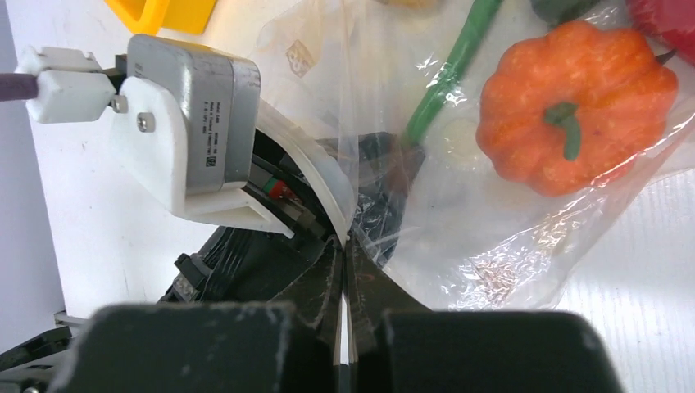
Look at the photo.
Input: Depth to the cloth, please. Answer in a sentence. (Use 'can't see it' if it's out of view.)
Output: can't see it
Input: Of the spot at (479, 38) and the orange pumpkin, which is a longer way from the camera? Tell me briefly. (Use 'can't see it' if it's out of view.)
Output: The spot at (479, 38), I'd say.
